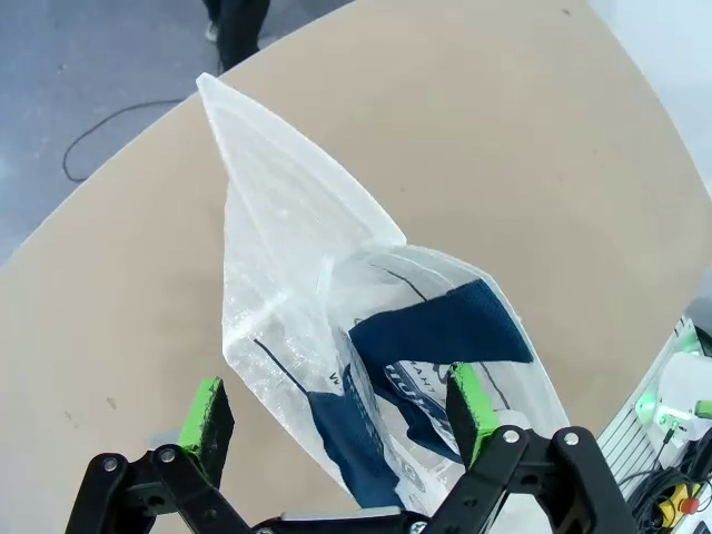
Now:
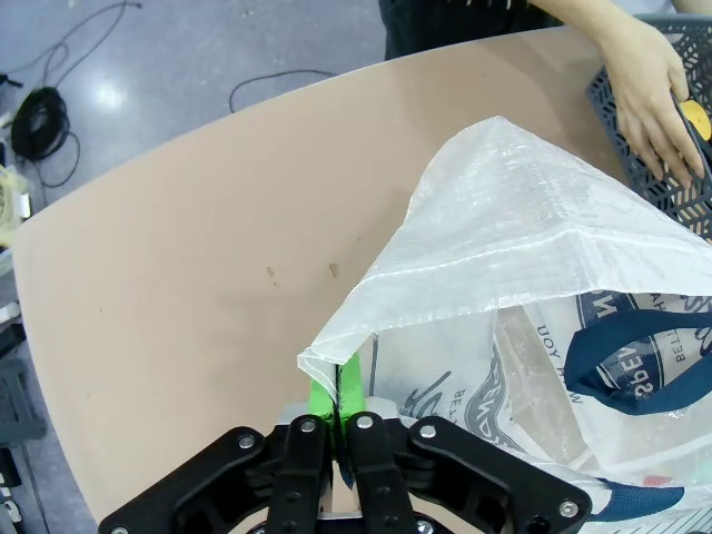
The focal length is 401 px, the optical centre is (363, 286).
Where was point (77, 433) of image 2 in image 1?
out of view
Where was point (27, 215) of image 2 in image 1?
out of view
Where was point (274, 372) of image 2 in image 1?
hidden
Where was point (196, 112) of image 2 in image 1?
[38, 189]
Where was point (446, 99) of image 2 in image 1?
[160, 192]
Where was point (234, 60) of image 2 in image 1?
[58, 122]
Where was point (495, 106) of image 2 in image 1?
[213, 178]
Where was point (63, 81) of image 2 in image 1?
out of view
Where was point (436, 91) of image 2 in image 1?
[149, 187]
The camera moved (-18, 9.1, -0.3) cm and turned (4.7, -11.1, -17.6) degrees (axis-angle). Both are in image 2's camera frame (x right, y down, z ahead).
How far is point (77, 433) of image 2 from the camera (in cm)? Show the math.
In image 1: out of view, so can't triangulate
Depth: about 34.6 cm
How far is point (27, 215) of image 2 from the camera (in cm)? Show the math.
In image 1: out of view, so can't triangulate
Depth: about 124.4 cm
